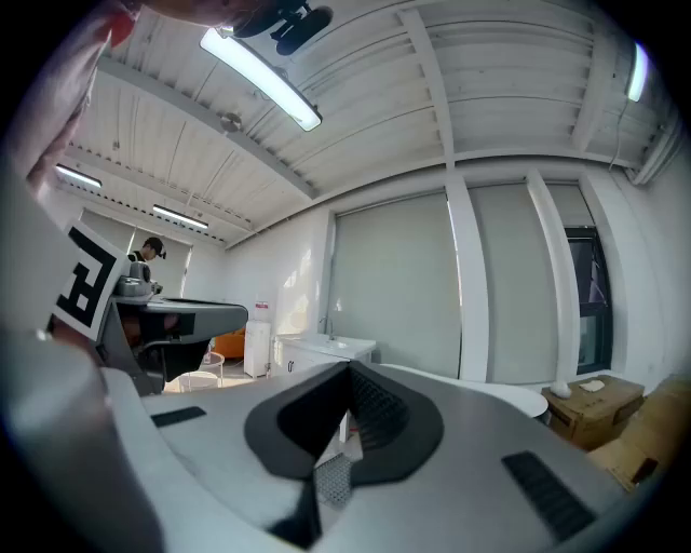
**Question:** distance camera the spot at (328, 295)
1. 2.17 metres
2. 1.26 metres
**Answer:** 1. 2.17 metres

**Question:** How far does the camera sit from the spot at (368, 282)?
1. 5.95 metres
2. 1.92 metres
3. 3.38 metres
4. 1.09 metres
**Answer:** 2. 1.92 metres

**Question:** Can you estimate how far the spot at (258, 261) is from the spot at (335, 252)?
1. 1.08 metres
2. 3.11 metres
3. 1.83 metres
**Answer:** 3. 1.83 metres

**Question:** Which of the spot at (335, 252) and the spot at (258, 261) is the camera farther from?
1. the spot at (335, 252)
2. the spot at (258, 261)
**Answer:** 2. the spot at (258, 261)

